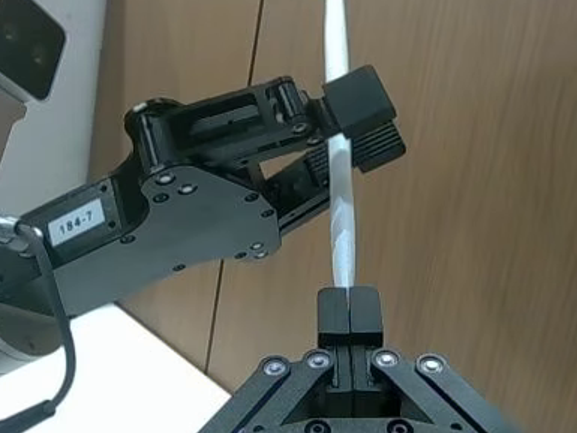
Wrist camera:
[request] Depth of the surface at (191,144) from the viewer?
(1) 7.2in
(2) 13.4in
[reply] 1
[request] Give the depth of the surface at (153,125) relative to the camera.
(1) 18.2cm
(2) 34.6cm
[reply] 1
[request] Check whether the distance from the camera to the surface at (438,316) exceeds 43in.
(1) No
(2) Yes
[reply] 1
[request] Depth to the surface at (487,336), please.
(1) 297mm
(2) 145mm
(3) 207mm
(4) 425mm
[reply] 4
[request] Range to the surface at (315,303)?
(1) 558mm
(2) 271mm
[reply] 1
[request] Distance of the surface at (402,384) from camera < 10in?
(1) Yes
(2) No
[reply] 1
